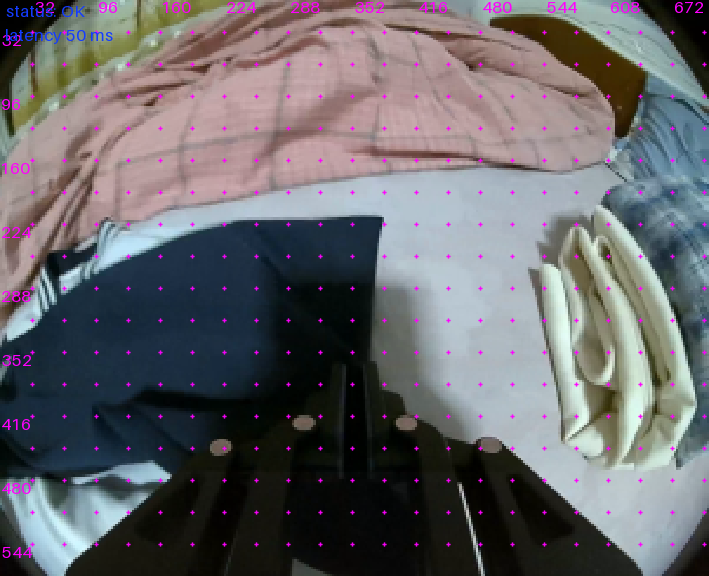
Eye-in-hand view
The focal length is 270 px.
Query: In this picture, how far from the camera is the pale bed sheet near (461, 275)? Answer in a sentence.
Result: It's 18.5 centimeters away.
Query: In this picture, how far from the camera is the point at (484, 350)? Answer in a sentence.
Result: The camera is 15.3 centimeters from the point at (484, 350).
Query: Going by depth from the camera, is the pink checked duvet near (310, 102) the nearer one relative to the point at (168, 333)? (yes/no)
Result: No.
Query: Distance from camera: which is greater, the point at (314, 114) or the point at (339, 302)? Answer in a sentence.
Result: The point at (314, 114) is deeper.
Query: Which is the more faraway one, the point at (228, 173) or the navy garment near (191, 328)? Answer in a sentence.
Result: The point at (228, 173) is more distant.
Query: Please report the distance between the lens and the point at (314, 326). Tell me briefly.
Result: Looks like 15.6 centimeters.
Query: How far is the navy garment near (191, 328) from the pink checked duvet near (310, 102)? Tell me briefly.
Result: About 23.0 centimeters, straight-line.
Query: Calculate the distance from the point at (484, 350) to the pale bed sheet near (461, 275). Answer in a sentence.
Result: I'd say 5.8 centimeters.
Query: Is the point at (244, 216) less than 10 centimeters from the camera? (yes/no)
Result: No.
